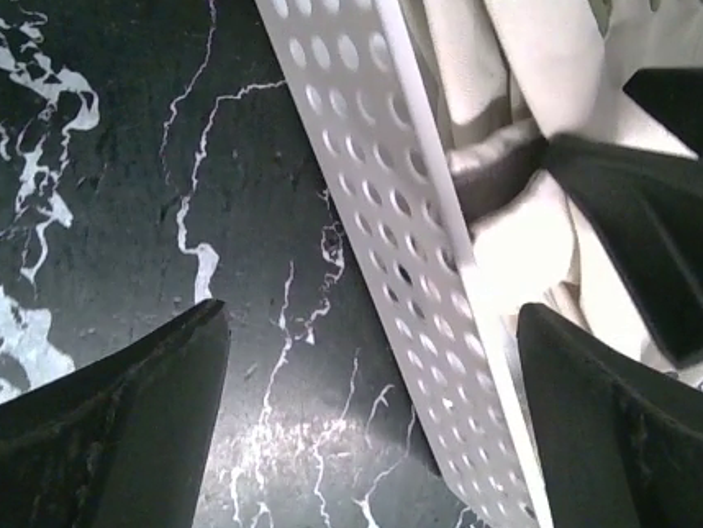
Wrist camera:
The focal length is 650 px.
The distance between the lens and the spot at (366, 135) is 17.4 cm.
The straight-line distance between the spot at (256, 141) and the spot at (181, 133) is 2.5 cm.
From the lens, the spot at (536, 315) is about 13.7 cm away.
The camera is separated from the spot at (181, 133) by 19.8 cm.
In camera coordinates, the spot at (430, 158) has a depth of 15.1 cm.
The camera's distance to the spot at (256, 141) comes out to 21.2 cm.
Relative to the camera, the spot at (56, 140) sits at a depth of 18.1 cm.
